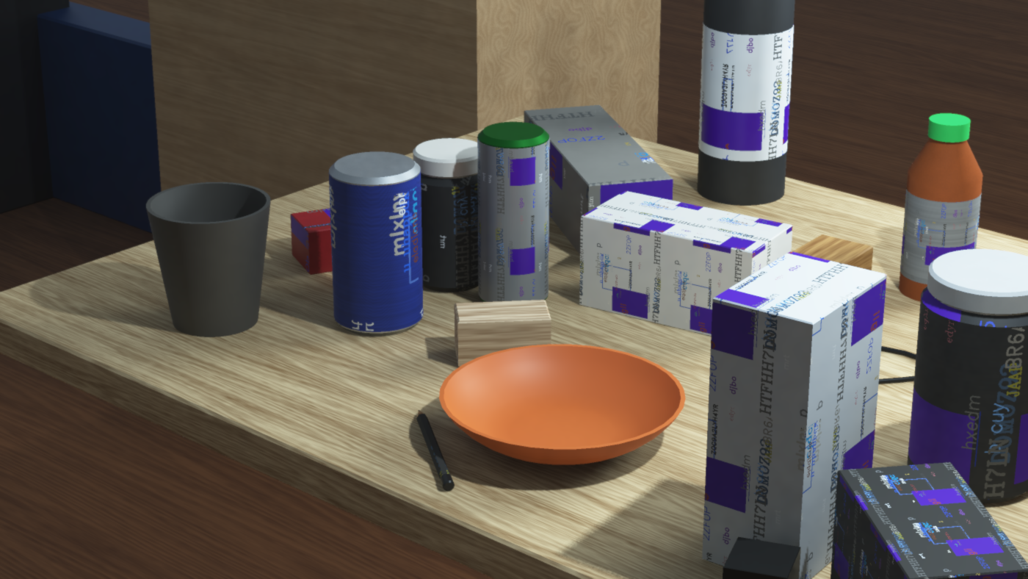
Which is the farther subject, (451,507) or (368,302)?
(368,302)

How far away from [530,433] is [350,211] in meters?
0.230

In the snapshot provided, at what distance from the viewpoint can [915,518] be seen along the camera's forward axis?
107.4cm

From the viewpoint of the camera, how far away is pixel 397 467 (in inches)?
50.62

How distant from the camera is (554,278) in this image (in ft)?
5.195

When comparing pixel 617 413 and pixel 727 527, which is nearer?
pixel 727 527

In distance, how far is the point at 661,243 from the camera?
1.474 metres

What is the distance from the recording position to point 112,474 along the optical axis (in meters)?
2.585

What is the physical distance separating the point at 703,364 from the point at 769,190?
346mm

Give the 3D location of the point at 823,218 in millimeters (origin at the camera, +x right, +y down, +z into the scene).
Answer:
(261, -60, 1708)

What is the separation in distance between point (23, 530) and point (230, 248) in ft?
3.686

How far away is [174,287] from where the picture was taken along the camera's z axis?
146.6 cm

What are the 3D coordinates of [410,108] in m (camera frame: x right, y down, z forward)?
(-0.124, -0.215, 2.414)

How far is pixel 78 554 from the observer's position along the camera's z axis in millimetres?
2396

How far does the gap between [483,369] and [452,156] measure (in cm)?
22.1

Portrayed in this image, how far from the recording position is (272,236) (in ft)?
5.470

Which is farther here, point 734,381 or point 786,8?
point 786,8

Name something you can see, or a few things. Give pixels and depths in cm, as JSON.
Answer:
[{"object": "block", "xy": [499, 327], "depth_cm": 141.8}, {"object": "can", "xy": [513, 211], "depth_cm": 148.9}]
